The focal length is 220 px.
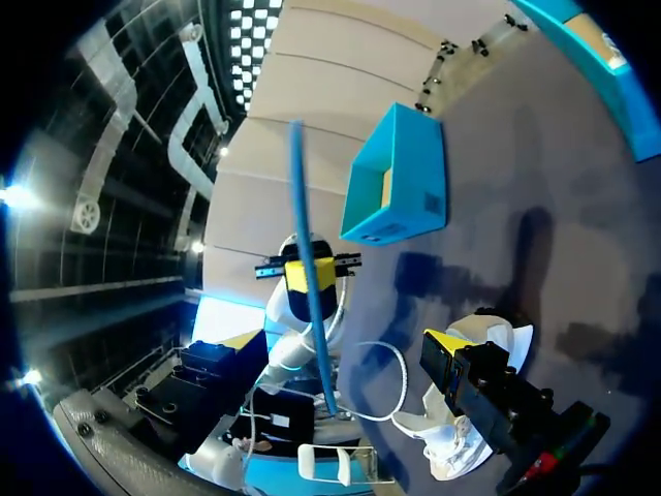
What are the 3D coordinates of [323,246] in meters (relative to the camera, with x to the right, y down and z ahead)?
(-0.029, -0.010, 0.290)

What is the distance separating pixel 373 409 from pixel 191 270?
6.188 metres

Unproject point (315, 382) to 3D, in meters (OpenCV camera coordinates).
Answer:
(-0.307, 1.326, 1.951)

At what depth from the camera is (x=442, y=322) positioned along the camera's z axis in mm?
380

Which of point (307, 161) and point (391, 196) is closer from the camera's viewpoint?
point (391, 196)

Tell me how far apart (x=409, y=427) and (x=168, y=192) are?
5.823m

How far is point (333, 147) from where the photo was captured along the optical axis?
2.012 meters

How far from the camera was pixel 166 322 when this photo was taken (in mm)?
4132

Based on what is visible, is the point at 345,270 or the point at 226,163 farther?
the point at 226,163

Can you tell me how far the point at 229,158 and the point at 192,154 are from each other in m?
4.050

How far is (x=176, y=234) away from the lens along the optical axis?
438.4 centimetres

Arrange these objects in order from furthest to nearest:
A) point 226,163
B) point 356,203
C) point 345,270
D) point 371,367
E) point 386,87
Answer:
point 386,87 > point 226,163 > point 356,203 > point 371,367 > point 345,270

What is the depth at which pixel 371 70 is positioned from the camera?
67.87 inches

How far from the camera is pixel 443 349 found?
87 mm

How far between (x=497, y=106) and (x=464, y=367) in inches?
18.36

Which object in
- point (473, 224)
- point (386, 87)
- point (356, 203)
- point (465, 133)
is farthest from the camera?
point (386, 87)

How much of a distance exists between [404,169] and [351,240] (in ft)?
1.135

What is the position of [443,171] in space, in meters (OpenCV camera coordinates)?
(0.226, -0.192, 0.440)

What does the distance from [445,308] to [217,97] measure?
649.5 cm

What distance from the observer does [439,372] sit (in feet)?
0.285

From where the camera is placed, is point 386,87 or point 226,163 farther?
point 386,87

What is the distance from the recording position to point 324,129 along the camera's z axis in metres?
2.026

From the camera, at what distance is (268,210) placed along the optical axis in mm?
1770
